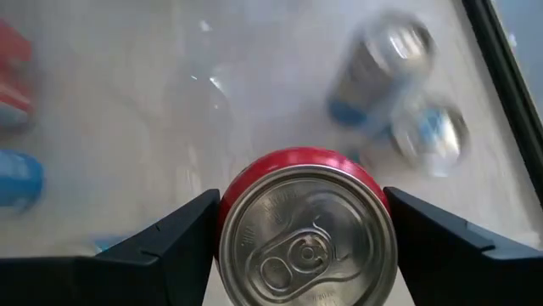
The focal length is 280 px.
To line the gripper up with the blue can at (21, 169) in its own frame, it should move 24.9 centimetres left and 4.7 centimetres down.
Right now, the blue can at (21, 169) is 28.9 centimetres from the gripper tips.
